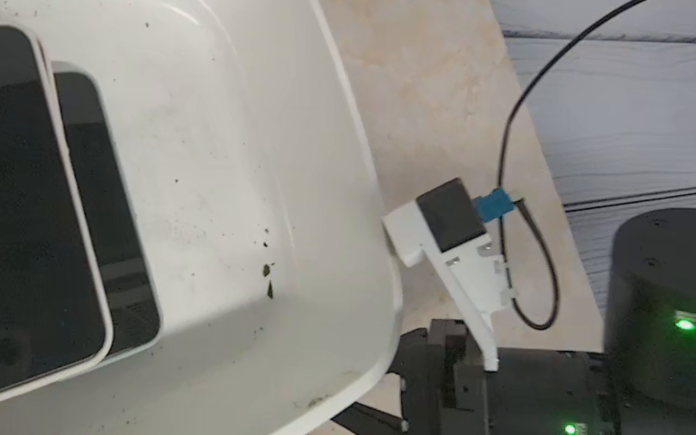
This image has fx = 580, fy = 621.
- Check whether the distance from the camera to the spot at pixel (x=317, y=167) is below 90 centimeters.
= yes
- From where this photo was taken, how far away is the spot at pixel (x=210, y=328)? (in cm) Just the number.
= 33.2
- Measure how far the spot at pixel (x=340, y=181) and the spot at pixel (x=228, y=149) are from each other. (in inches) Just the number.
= 3.1
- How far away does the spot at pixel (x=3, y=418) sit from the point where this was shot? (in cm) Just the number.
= 23.2
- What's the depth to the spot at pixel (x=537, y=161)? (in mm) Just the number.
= 735
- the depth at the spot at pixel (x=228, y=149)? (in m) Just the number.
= 0.376
